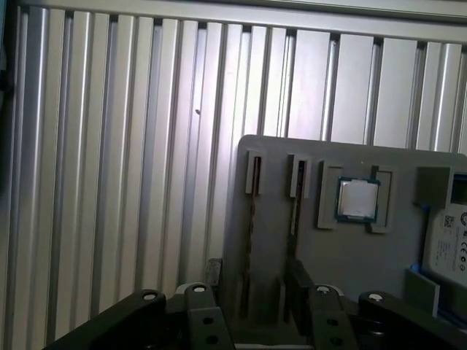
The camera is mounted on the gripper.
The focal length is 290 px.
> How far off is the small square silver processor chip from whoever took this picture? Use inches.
9.5 in
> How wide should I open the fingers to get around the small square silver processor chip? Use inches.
1.3 in
